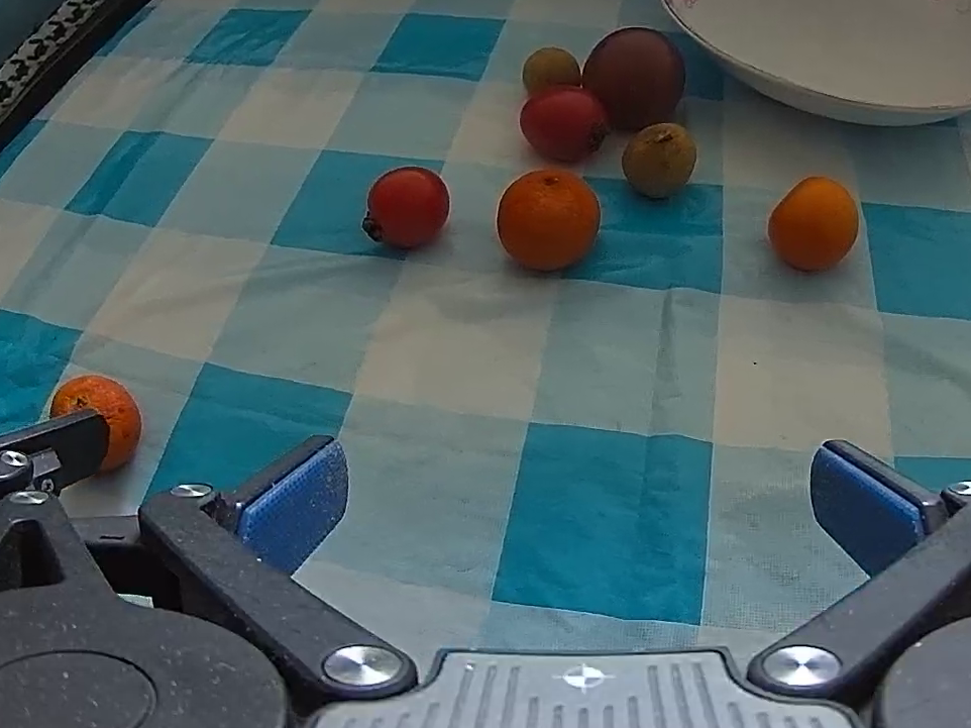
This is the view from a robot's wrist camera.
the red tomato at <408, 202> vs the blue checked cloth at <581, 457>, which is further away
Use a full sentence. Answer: Of the red tomato at <408, 202> and the blue checked cloth at <581, 457>, the one farther from the camera is the red tomato.
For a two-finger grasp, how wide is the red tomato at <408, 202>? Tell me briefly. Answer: Edge to edge, the red tomato at <408, 202> spans 2.8 cm.
